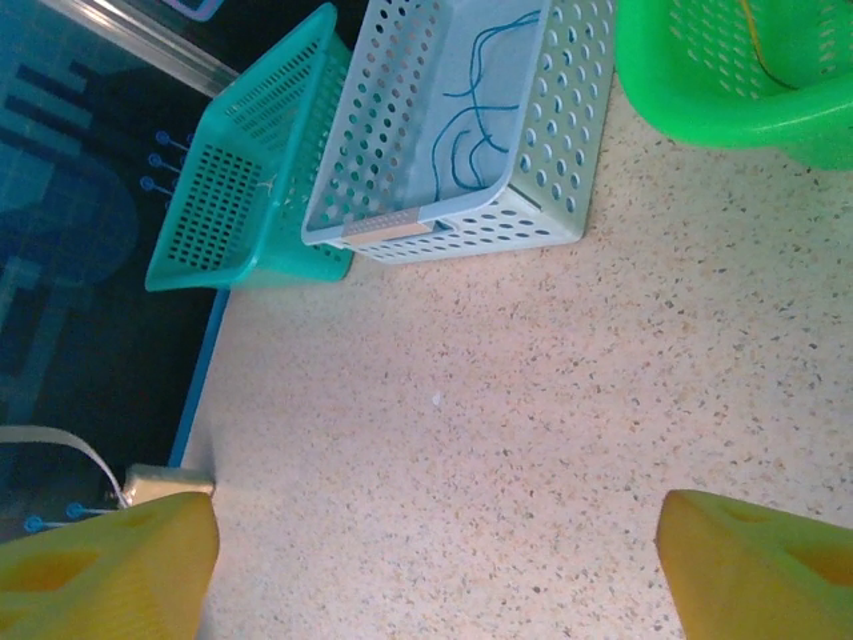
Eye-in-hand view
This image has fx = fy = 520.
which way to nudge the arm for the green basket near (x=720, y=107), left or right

Right.

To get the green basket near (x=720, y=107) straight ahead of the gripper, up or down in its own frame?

Up.

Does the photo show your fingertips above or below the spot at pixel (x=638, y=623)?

Above.

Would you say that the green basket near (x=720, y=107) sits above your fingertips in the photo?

Yes.

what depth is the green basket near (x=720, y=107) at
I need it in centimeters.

~16.8 centimeters.

